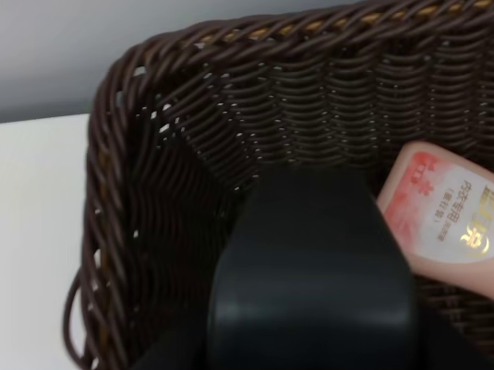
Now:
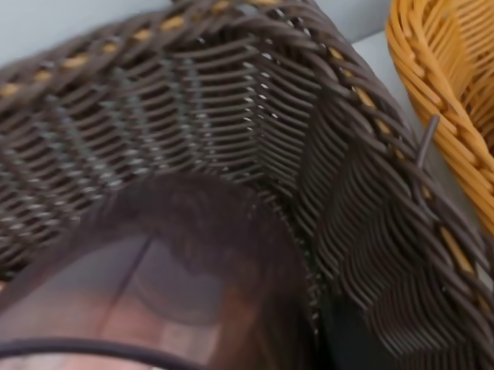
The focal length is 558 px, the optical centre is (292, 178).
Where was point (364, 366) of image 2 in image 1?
on the gripper
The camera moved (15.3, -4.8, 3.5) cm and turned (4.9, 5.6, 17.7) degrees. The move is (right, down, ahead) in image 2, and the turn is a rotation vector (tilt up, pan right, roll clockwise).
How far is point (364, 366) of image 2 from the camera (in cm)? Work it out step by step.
In image 1: it moves with the camera, so can't triangulate
Depth ≈ 9.0 cm
